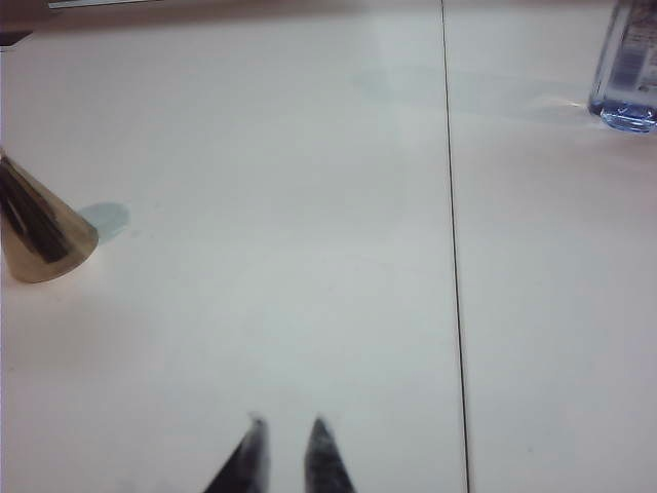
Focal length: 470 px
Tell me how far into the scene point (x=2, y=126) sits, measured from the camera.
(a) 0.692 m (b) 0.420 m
b

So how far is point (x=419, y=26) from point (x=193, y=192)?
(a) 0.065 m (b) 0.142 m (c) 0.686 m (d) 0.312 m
d

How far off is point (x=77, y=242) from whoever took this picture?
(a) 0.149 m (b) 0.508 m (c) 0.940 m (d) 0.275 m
d

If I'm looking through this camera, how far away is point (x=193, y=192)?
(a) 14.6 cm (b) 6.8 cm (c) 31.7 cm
c

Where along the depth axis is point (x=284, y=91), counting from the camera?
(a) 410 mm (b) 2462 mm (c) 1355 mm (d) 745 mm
a

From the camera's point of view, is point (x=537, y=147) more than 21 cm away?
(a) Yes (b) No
a

